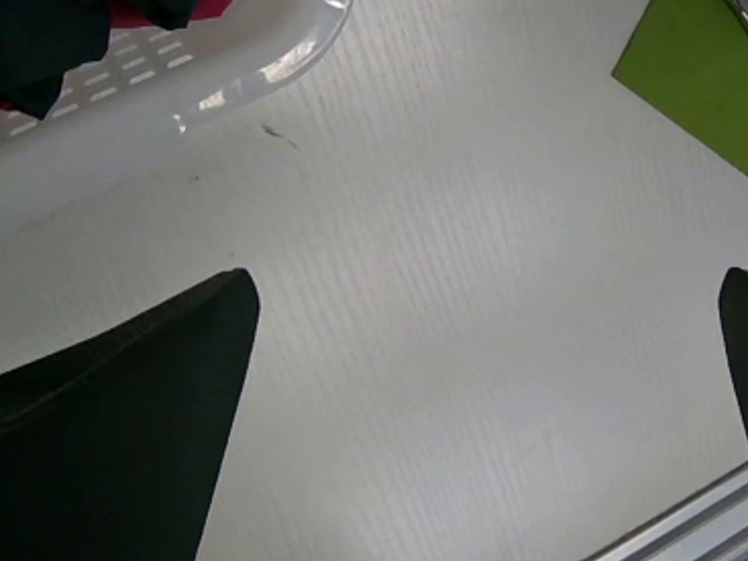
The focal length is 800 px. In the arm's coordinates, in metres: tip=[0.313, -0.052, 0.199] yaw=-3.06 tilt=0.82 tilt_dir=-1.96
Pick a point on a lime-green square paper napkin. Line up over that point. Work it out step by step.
Lime-green square paper napkin: at (689, 60)
Spot straight below the gripper: (283, 166)
Error right in the image ≈ 0.198 m
Error up in the image ≈ 0.041 m
Image right, in the arm's axes = (cos(yaw), sin(yaw)) = (cos(-3.06), sin(-3.06)) = (-0.997, -0.082)
Image up, in the arm's axes = (-sin(yaw), cos(yaw)) = (0.082, -0.997)
Move = error right × image right + error up × image up = 0.198 × (-0.997, -0.082) + 0.041 × (0.082, -0.997) = (-0.194, -0.057) m
New position = tip + move = (0.313, -0.052) + (-0.194, -0.057) = (0.119, -0.109) m
Distance to move = √((-0.194)² + (-0.057)²) = 0.202 m
Lined up already (within 0.02 m)? 0.202 ≥ 0.02, so no
